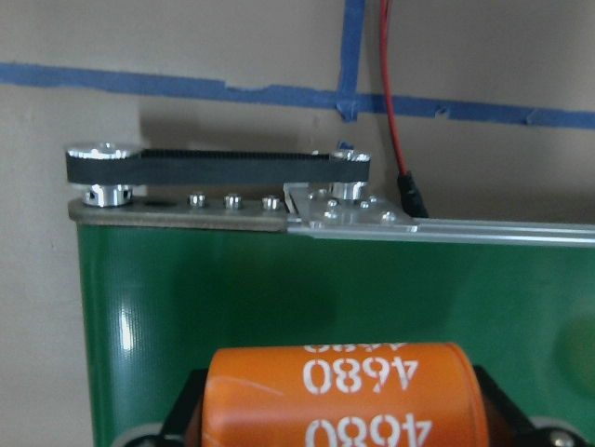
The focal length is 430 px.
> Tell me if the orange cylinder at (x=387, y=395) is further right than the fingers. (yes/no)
Yes.
